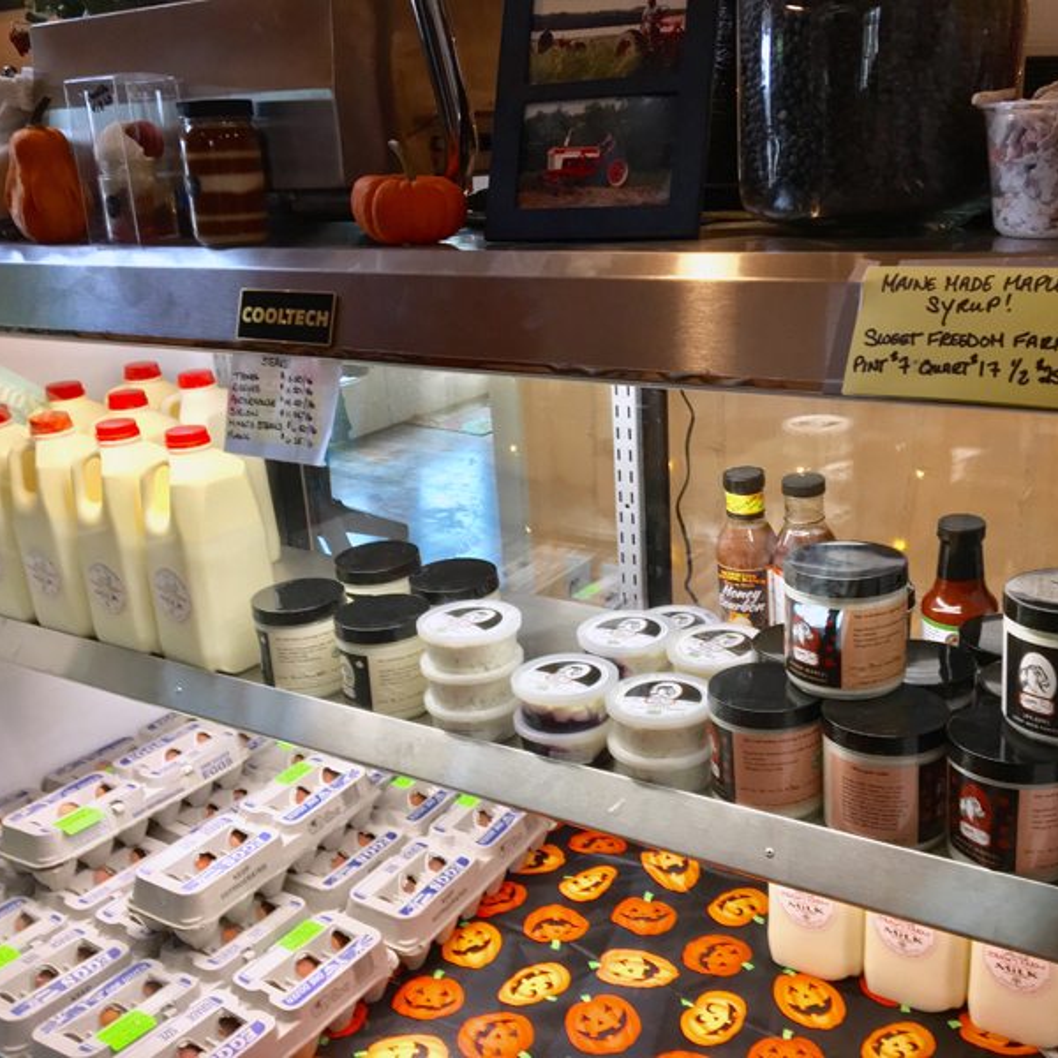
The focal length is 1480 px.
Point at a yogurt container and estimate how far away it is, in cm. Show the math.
Pixel: (565, 692)
Endpoints: (514, 693), (618, 681)
Size in pixels = √((618 - 514)² + (693 - 681)²) = 105 px
Physical size ≈ 8.7 cm
Depth = focal length × physical size / size in pixels = 1480 × 8.7 / 105 = 122.6 cm
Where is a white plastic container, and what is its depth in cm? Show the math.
Pixel: (203, 552)
Endpoints: (189, 427), (216, 670)
Size in pixels = √((216 - 189)² + (670 - 427)²) = 244 px
Physical size ≈ 23.2 cm
Depth = focal length × physical size / size in pixels = 1480 × 23.2 / 244 = 140.7 cm
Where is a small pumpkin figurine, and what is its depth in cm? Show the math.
Pixel: (44, 184)
Endpoints: (32, 111), (57, 242)
Size in pixels = √((57 - 32)² + (242 - 111)²) = 133 px
Physical size ≈ 11.4 cm
Depth = focal length × physical size / size in pixels = 1480 × 11.4 / 133 = 126.9 cm
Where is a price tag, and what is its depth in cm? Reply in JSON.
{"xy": [977, 334], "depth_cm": 83.5}
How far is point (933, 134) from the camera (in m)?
0.947
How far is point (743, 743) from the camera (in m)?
1.090
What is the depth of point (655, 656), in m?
1.303
